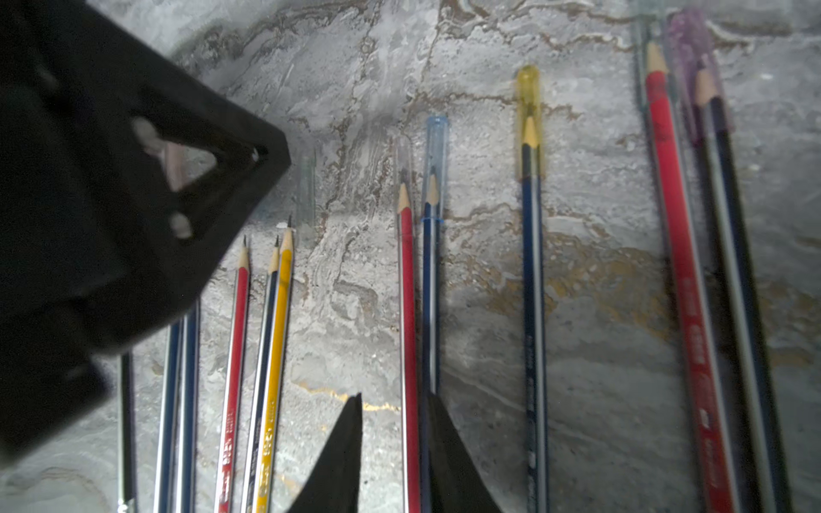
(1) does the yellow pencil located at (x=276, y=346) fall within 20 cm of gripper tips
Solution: yep
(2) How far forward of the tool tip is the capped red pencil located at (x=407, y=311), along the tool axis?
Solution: 42 mm
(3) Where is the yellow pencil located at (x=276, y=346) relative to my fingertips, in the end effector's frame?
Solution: left 64 mm, down 20 mm, forward 50 mm
